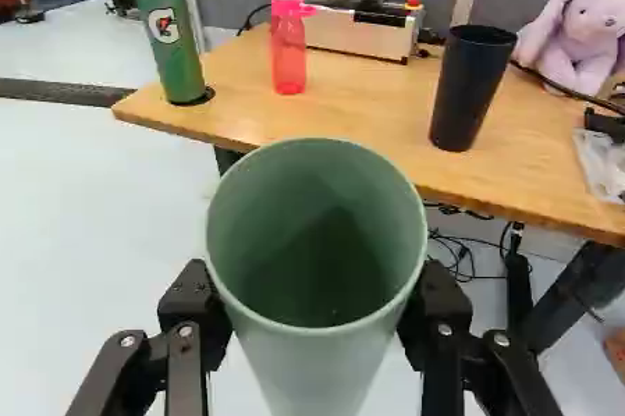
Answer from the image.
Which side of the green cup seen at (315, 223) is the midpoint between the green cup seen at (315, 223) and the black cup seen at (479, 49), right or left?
Right
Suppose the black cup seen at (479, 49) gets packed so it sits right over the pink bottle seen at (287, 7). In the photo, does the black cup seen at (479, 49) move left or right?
Left
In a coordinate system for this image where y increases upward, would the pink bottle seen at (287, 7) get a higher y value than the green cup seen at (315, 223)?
Yes
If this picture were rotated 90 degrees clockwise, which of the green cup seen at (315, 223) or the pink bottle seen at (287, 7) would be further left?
The green cup
